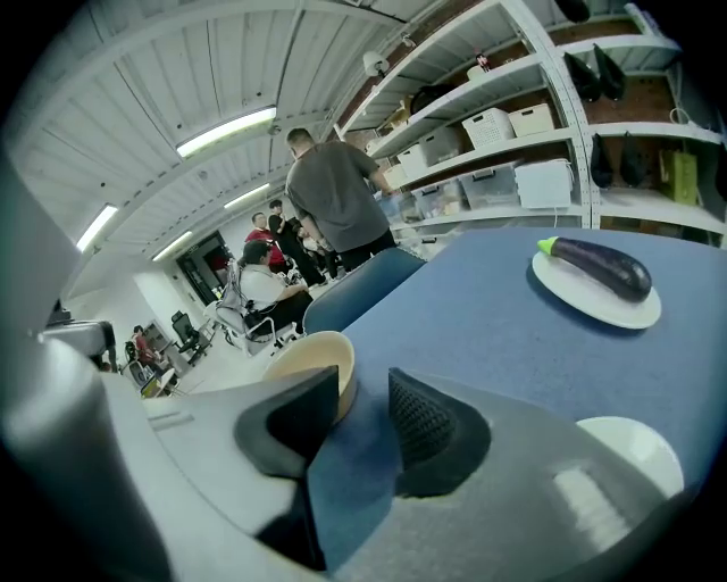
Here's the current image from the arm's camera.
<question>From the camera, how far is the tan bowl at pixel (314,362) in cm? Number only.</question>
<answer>20</answer>
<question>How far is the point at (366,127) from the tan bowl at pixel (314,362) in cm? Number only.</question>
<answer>245</answer>
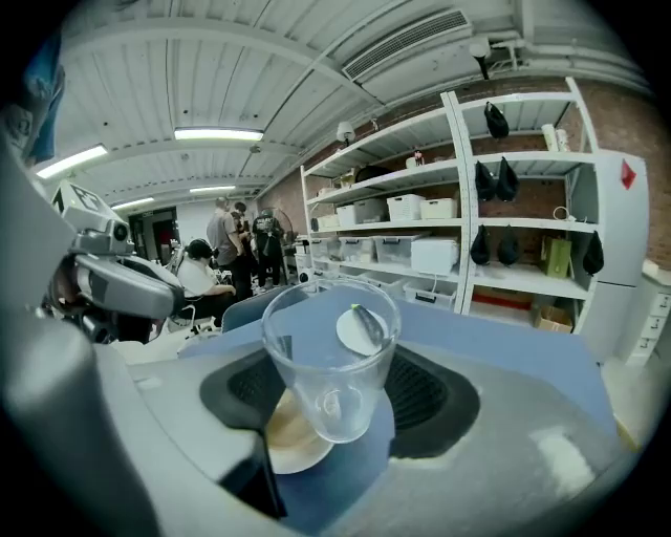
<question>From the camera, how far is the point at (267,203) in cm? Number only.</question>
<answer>480</answer>
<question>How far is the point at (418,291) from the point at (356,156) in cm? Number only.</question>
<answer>158</answer>
